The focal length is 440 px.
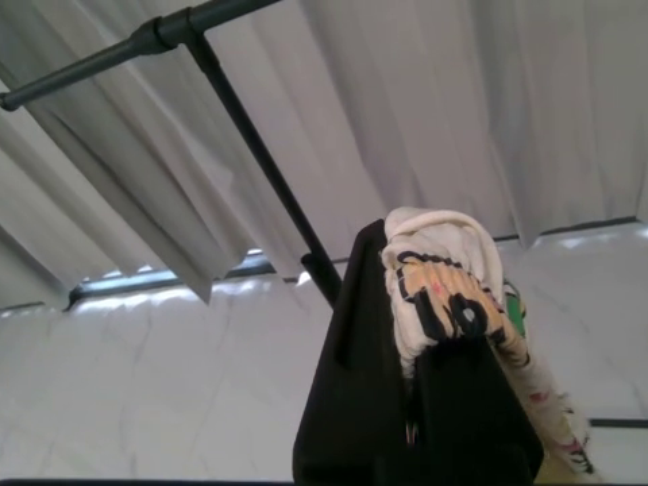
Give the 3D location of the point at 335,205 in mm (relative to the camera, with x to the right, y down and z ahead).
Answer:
(47, -137, 1634)

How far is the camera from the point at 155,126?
4.963 ft

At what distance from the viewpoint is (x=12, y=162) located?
191.4cm

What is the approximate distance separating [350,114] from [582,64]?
2.145ft

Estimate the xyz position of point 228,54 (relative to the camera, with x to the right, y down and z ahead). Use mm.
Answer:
(-275, -551, 1296)

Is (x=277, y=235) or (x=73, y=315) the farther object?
(x=73, y=315)

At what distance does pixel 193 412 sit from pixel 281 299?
1.731ft

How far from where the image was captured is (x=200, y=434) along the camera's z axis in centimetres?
150.6

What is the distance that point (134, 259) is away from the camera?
2230mm

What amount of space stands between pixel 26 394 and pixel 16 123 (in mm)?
1201

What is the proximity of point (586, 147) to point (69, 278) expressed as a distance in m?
2.462

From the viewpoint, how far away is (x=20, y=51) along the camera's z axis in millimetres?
1358

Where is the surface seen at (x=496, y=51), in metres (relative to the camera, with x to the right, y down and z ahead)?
(0.461, -0.510, 1.134)

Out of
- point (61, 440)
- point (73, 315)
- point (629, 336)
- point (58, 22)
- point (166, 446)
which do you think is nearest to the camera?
point (629, 336)

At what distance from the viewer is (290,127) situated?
1.439m

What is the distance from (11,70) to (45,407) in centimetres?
138.2

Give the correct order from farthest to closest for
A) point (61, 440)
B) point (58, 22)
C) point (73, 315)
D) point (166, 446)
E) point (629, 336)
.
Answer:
point (73, 315) > point (61, 440) > point (166, 446) > point (58, 22) > point (629, 336)

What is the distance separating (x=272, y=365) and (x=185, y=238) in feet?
2.056

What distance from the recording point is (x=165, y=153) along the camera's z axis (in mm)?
1580

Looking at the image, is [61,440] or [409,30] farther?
[61,440]

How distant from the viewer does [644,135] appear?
1.190 m

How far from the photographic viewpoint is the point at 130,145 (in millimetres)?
1588
